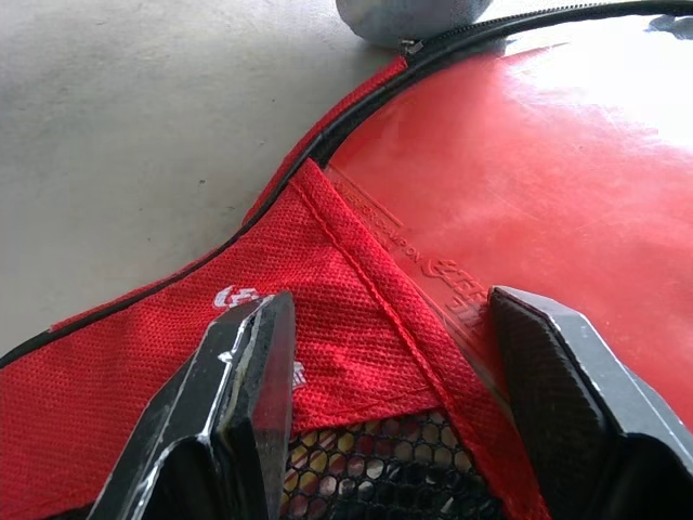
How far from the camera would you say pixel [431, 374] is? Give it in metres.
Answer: I'd say 0.094 m.
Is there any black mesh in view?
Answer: Yes, there is.
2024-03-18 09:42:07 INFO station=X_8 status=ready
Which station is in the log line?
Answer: X_8
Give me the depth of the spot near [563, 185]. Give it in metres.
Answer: I'd estimate 0.118 m.
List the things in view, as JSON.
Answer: ["red fabric case", "black mesh", "black zipper", "smooth red surface with raised lettering", "gripper jaws", "grey rounded object", "grey surface"]
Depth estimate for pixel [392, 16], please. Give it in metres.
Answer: It's about 0.165 m away.
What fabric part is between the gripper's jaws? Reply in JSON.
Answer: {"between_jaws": "red fabric with a stitched edge"}
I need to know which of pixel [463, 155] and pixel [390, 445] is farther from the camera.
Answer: That's pixel [463, 155].
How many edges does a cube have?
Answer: A cube has 12 edges.
